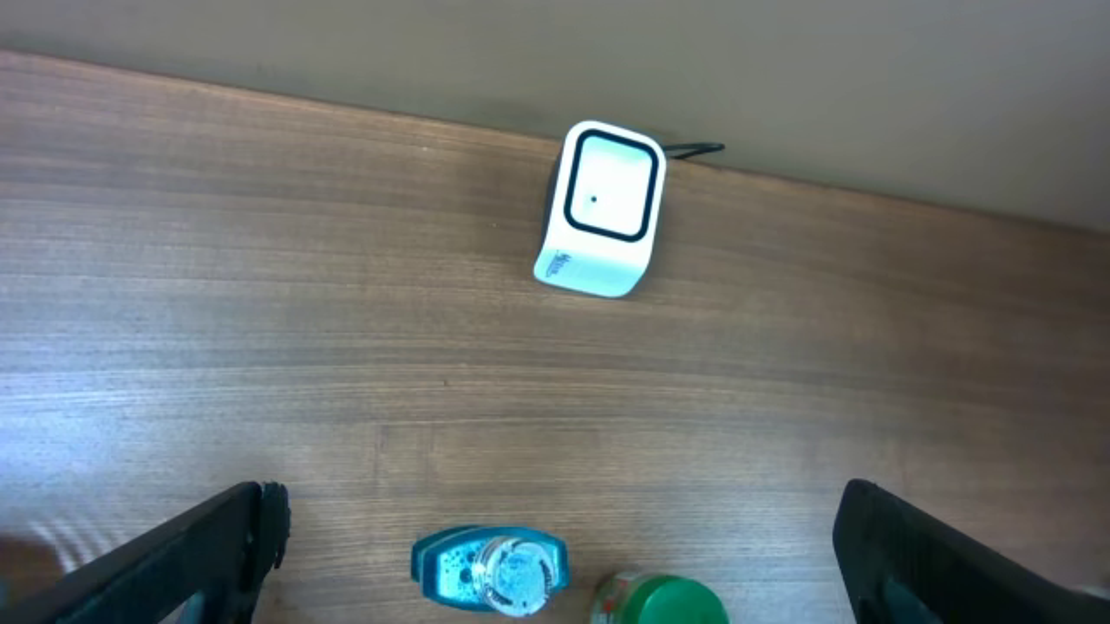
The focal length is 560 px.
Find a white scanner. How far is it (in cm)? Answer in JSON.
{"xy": [607, 191], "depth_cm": 45.8}
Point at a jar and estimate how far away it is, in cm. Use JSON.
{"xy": [637, 588], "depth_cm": 36.1}
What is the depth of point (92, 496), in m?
0.35
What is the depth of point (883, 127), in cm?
57.1
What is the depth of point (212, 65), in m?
0.47
